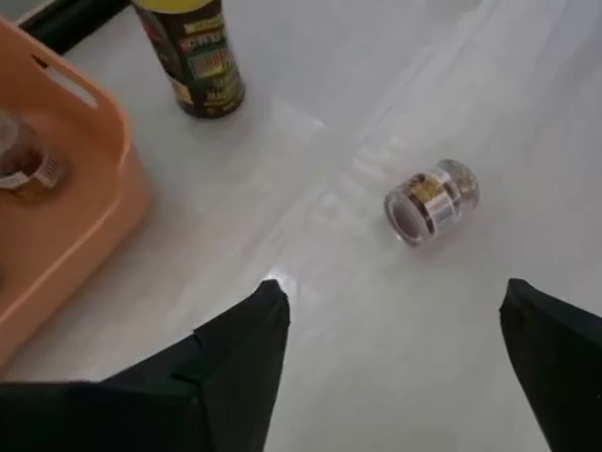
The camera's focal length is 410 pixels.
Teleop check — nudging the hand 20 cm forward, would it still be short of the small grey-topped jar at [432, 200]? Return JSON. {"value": false}
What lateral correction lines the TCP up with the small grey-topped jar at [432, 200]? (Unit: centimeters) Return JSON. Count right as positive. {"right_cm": 3.6}
